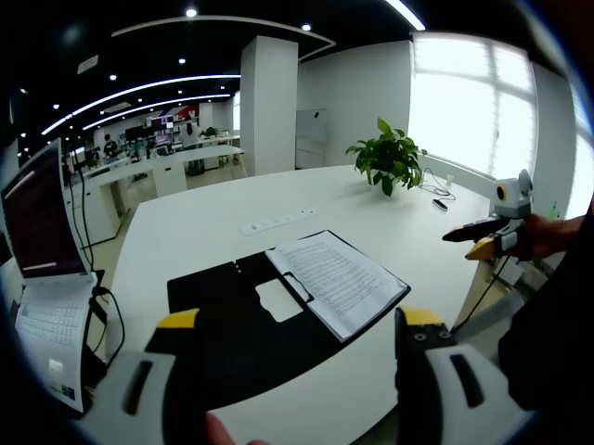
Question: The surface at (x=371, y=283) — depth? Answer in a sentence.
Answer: That's 15.7 in.

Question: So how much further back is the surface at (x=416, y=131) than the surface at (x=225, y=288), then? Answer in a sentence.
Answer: The surface at (x=416, y=131) sits 62.9 in further back.

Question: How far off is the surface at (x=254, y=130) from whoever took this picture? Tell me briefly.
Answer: Looks like 101.4 in.

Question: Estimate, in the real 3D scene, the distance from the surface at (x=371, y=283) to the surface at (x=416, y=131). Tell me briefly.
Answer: Looks like 96.6 in.

